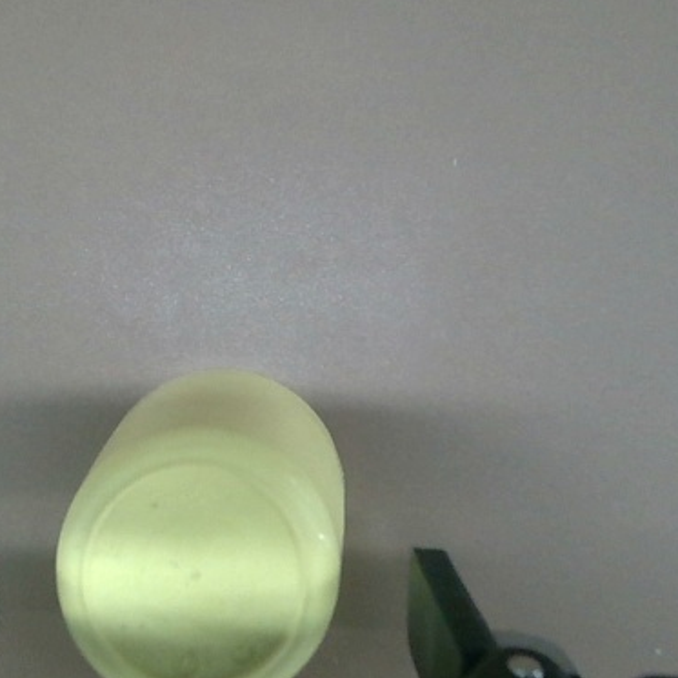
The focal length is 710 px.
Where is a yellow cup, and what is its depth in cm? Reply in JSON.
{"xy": [200, 551], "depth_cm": 13.5}
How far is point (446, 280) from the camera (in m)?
0.22
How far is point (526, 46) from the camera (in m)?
0.23
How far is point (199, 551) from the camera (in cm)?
13.5
